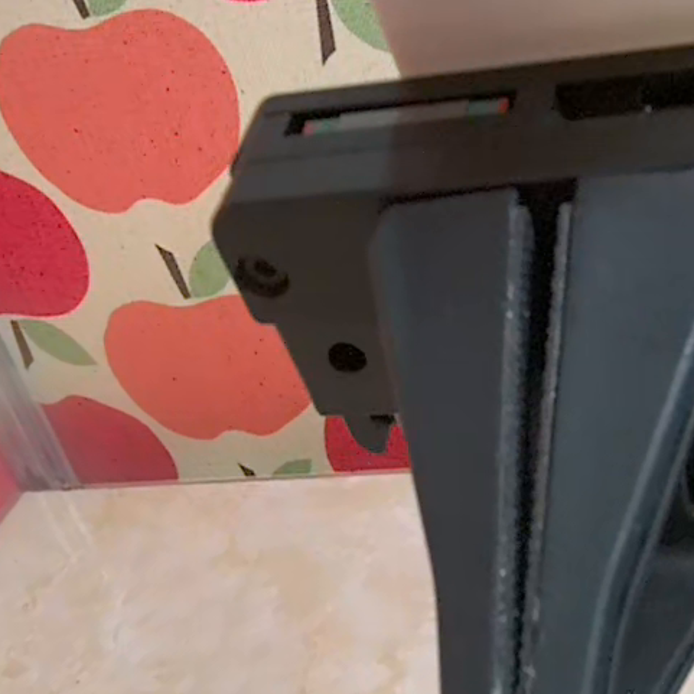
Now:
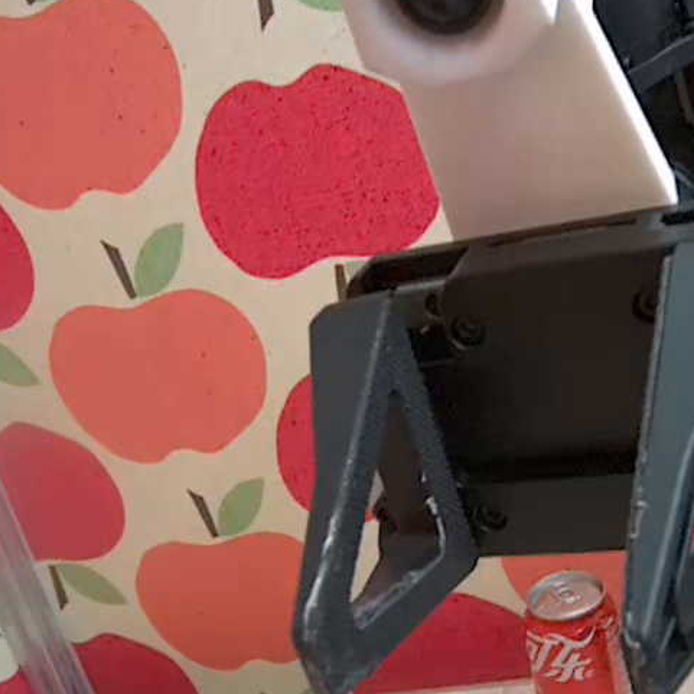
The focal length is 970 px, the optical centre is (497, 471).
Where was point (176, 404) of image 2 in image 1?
[140, 147]
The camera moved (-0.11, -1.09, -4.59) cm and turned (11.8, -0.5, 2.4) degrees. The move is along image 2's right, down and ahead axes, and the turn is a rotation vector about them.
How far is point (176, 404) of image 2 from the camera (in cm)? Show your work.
Match in image 1: (140, 147)
Lens distortion: small, but non-square pixels can throw off triangulation
Estimated depth ≈ 80.3 cm
